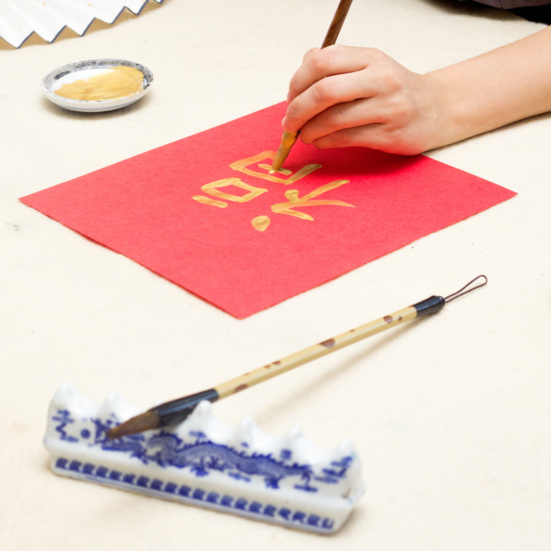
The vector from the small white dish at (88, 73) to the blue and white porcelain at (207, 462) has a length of 20.4 in.
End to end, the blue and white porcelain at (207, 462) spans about 5.7 in.
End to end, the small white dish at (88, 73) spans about 3.9 in.
